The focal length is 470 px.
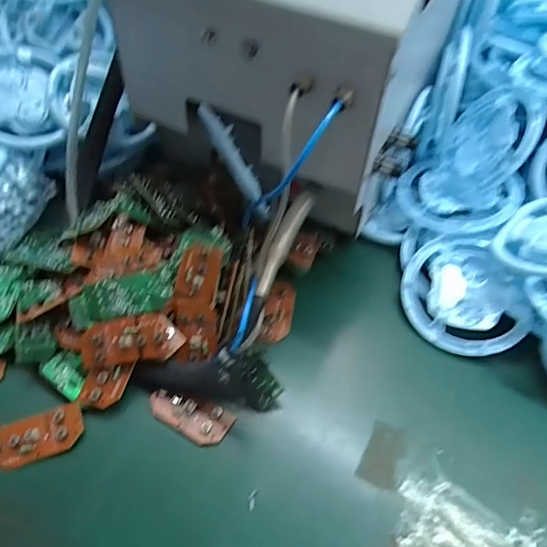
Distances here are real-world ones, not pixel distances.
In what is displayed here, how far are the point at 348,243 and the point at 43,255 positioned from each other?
0.26 meters

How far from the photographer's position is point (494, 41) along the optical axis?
18.59 inches

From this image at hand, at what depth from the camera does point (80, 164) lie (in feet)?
1.36

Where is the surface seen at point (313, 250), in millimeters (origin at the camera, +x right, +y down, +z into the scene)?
(34, -19, 406)

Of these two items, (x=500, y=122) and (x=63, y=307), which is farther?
(x=500, y=122)

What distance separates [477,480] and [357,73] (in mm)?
277

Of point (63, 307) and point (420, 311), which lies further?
point (420, 311)

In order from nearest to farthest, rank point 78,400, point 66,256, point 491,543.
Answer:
point 491,543 < point 78,400 < point 66,256

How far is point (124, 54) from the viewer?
370mm

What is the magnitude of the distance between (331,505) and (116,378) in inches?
6.65

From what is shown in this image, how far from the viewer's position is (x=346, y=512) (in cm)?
30.1

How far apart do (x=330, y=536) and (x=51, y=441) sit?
0.631 feet

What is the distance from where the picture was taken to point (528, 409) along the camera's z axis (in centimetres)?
35.9

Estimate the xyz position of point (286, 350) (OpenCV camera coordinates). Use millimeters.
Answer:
(10, 61, 372)

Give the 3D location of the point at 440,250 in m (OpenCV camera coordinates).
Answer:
(0.146, -0.020, 0.411)

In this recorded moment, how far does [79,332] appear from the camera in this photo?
33.6 centimetres

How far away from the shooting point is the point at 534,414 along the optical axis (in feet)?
1.17

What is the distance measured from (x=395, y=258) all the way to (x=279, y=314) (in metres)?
0.12

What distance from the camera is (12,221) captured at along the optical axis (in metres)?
0.41

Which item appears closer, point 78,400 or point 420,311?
point 78,400

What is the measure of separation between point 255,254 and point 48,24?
0.33 meters

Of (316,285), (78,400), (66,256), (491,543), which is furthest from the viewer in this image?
(316,285)

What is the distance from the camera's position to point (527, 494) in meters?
0.32
